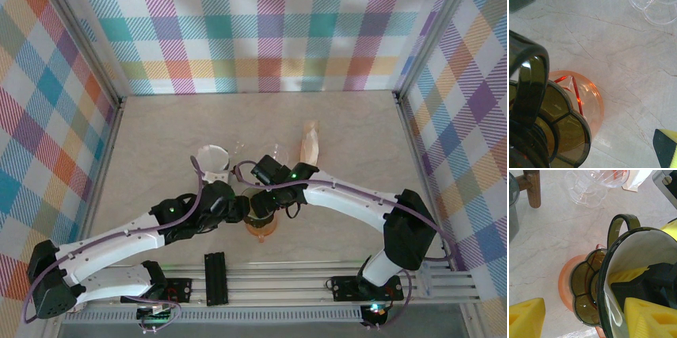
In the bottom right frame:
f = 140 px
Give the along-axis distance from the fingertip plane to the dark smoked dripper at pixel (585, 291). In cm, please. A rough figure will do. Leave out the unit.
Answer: 6
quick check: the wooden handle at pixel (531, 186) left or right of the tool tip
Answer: left
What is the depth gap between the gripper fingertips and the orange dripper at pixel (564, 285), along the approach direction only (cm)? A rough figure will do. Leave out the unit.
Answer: 13
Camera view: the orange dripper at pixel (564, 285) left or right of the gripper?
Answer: left
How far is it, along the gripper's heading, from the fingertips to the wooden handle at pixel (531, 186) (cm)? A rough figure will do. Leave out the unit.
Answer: 14
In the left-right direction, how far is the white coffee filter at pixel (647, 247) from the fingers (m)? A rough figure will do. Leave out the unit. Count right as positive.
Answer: +0.06
